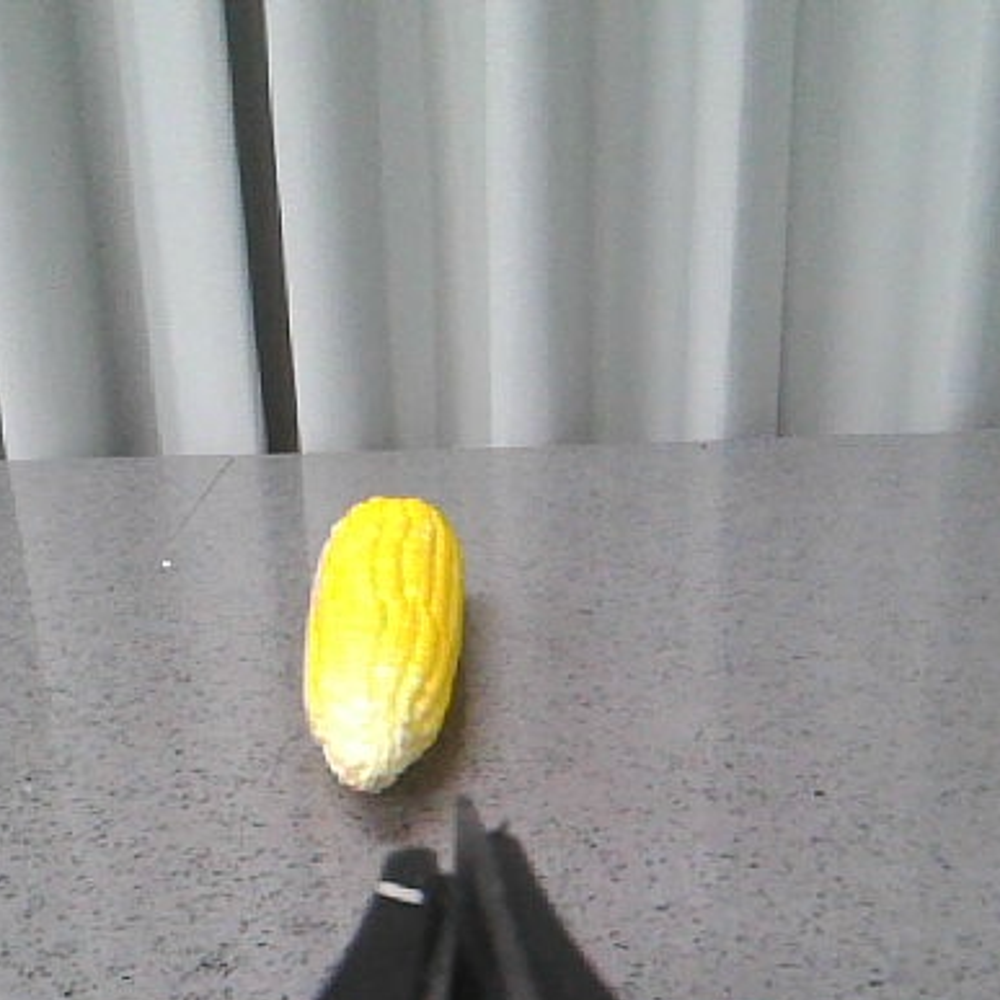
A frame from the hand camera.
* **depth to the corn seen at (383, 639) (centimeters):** 36
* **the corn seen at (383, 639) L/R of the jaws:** left
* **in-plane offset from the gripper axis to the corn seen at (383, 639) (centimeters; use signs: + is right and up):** (-2, -7)
